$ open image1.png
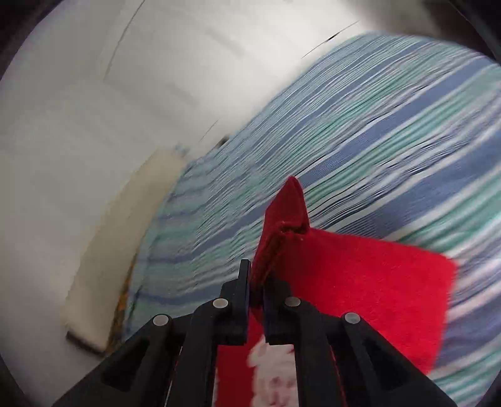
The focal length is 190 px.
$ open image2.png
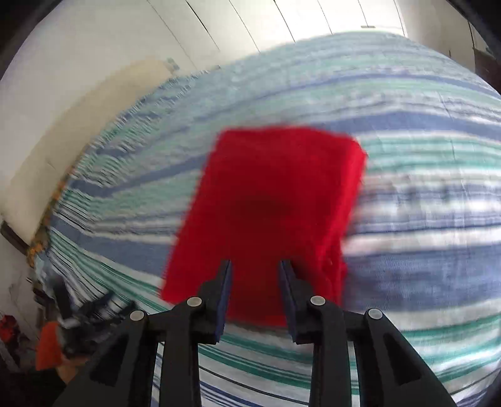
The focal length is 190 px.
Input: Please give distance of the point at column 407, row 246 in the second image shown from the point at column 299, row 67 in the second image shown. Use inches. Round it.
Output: ~25 inches.
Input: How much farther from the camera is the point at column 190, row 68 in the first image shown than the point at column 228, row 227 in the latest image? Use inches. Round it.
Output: 56 inches.
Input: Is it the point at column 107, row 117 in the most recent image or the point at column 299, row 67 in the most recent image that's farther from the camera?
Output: The point at column 107, row 117 in the most recent image.
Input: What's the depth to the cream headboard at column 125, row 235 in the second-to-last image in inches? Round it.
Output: ~40 inches.
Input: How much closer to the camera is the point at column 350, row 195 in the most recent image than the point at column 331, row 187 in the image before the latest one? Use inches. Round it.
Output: 9 inches.
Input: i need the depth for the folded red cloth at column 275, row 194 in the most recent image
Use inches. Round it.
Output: ~7 inches.
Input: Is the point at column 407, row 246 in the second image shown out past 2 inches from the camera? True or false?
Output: True.
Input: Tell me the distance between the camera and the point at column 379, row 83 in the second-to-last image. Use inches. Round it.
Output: ~15 inches.
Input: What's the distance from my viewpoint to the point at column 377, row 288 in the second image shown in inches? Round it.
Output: ~5 inches.
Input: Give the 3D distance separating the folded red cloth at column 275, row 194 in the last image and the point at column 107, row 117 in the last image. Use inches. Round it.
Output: ~51 inches.
